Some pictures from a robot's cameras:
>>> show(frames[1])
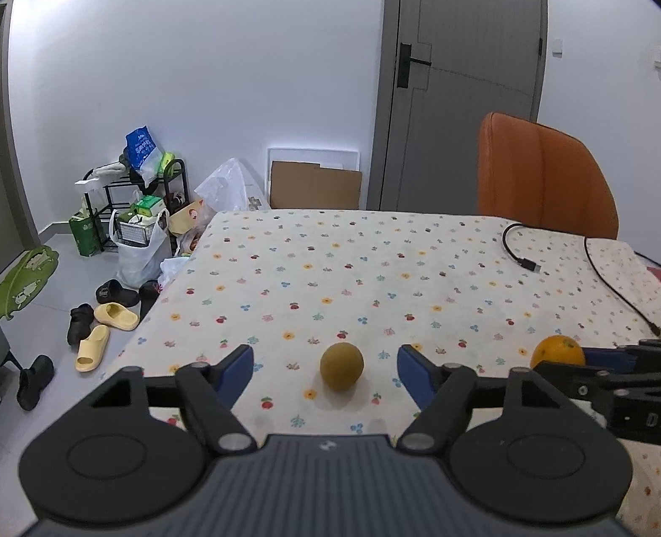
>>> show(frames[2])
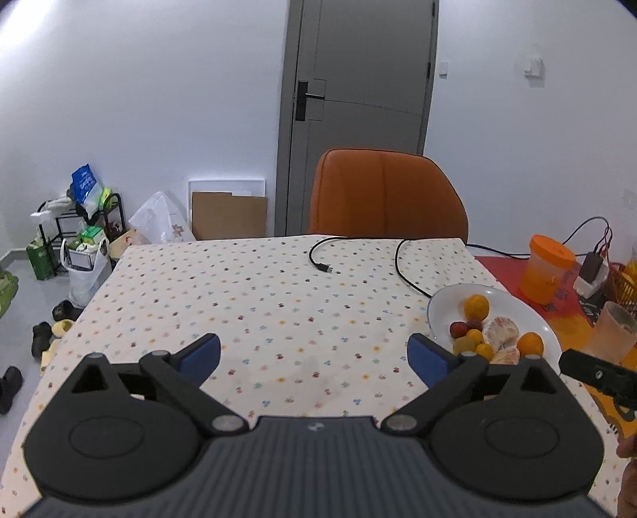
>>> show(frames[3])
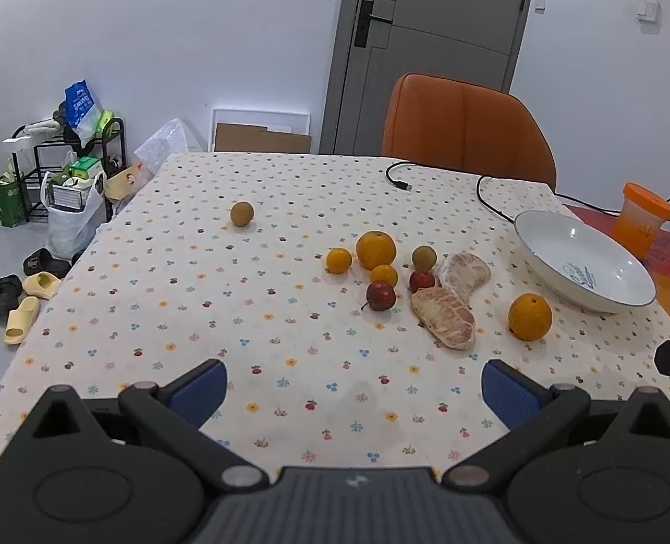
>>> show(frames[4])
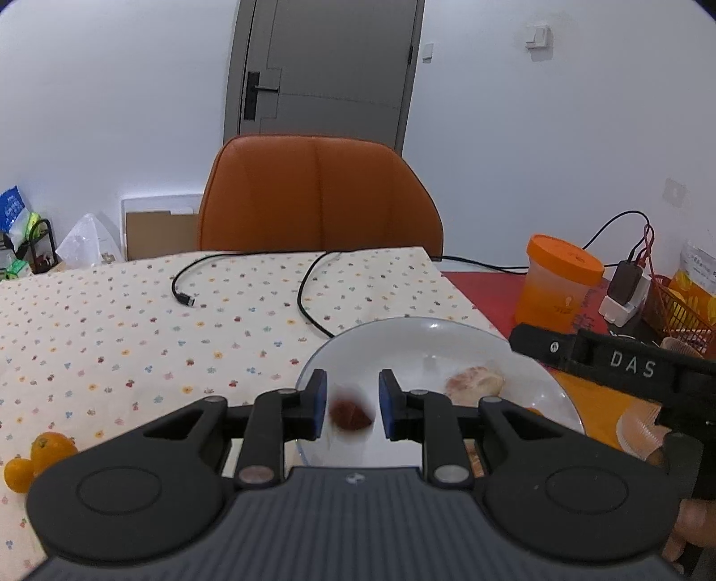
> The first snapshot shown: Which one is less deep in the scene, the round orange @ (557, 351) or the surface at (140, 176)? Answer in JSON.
{"result": "round orange @ (557, 351)"}
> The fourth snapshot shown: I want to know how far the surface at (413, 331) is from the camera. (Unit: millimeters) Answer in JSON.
{"result_mm": 279}
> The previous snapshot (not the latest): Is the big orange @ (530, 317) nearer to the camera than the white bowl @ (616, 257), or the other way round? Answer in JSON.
{"result": "big orange"}
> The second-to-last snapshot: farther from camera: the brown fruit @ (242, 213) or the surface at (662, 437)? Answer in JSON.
{"result": "brown fruit @ (242, 213)"}
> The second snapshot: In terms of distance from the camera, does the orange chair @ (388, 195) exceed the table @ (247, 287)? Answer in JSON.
{"result": true}
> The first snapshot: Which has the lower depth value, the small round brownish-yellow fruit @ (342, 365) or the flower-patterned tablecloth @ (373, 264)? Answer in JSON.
{"result": "small round brownish-yellow fruit"}
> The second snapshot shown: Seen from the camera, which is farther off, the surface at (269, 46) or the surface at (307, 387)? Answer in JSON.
{"result": "surface at (269, 46)"}
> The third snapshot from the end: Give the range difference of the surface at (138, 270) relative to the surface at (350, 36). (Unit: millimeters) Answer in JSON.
{"result_mm": -852}
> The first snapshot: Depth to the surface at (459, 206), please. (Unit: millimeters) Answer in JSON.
{"result_mm": 1610}
